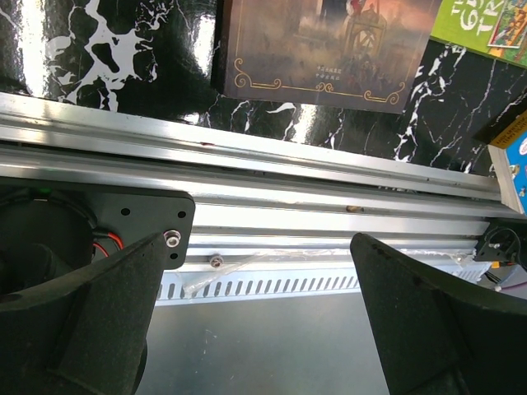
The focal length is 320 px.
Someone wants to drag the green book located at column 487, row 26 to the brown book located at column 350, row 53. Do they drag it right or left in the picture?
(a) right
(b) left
b
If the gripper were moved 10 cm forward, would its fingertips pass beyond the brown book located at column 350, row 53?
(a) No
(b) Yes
a
